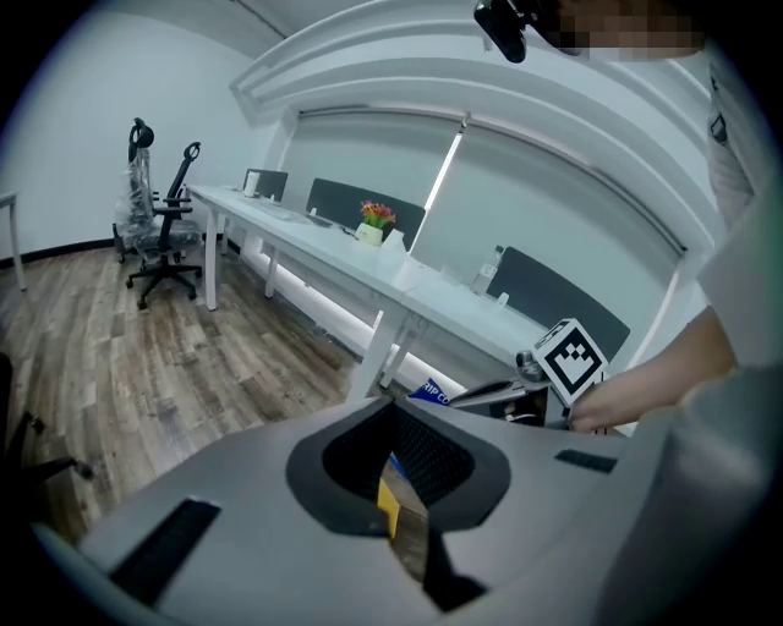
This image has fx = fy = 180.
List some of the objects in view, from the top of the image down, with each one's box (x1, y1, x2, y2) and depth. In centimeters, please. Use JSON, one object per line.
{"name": "white roller blind", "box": [281, 112, 459, 210], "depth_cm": 106.9}
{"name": "dark gray desk divider", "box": [241, 169, 289, 202], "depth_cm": 117.5}
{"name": "dark gray desk divider", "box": [306, 179, 426, 251], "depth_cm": 98.1}
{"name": "clear plastic bottle", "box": [471, 246, 504, 296], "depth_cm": 68.0}
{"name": "blue package", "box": [409, 379, 449, 406], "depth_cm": 22.8}

